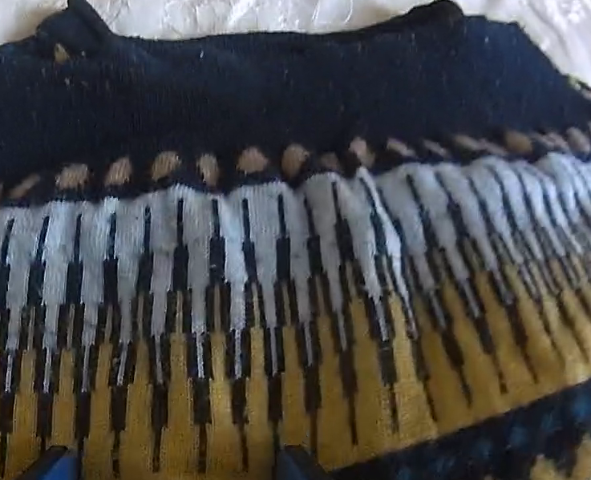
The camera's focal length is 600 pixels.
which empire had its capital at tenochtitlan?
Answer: the aztec empire had its capital there.
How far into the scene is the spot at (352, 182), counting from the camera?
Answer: Approximately 7.7 in.
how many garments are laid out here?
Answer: there's just one garment.
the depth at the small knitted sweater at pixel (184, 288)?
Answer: Approximately 6.6 in.
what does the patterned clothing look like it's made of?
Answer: it looks like it's made of a knitted fabric.
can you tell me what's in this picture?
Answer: a dark knitted garment with a row of tan spots and bands of grey and mustard yellow is lying on a white cloth, with the tips of a gripper just showing at the bottom edge.
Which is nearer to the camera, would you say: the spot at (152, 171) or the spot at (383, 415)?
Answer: The spot at (383, 415).
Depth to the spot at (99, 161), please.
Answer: Approximately 7.2 in.
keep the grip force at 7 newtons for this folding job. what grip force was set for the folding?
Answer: 7 newtons
